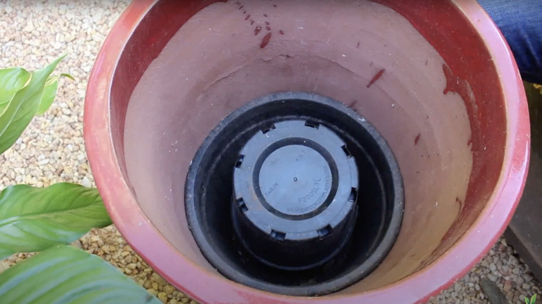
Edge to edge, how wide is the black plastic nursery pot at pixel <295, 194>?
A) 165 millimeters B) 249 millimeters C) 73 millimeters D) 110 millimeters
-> B
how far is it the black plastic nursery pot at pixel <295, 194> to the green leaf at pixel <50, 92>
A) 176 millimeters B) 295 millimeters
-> B
